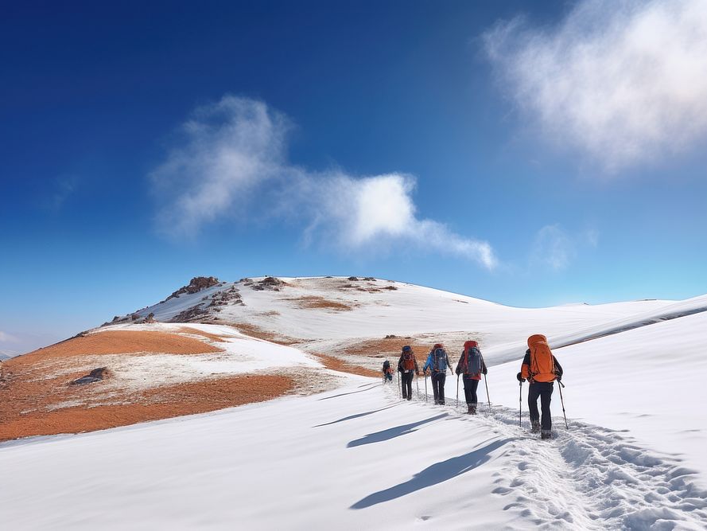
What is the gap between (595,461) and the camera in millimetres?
5472

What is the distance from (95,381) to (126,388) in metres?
2.53

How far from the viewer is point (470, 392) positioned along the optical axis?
10.4 metres

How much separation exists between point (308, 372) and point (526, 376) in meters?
22.8

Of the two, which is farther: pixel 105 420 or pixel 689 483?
pixel 105 420

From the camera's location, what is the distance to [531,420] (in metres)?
7.68

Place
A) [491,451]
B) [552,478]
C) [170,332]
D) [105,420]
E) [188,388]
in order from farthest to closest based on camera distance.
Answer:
[170,332] > [188,388] > [105,420] > [491,451] > [552,478]

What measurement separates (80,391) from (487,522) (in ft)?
87.0

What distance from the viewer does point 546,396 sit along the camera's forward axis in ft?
24.6

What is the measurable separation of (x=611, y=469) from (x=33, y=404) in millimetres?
26774

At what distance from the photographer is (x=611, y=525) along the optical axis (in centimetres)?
379

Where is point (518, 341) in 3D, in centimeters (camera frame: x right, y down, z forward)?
(1633, 767, 3870)

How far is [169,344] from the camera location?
3475 centimetres

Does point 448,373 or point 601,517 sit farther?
point 448,373

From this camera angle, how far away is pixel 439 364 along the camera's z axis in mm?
12847

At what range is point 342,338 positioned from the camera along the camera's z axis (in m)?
57.2

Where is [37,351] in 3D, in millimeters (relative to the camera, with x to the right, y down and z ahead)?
(-27120, 7471, 32113)

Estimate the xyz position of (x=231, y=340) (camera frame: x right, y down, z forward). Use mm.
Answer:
(-13496, 8344, 41873)

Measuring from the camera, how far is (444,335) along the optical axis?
54257mm

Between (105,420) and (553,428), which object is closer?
(553,428)

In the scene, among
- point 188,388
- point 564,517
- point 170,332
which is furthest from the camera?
point 170,332

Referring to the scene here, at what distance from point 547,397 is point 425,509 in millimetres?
4362

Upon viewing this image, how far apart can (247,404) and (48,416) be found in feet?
32.6
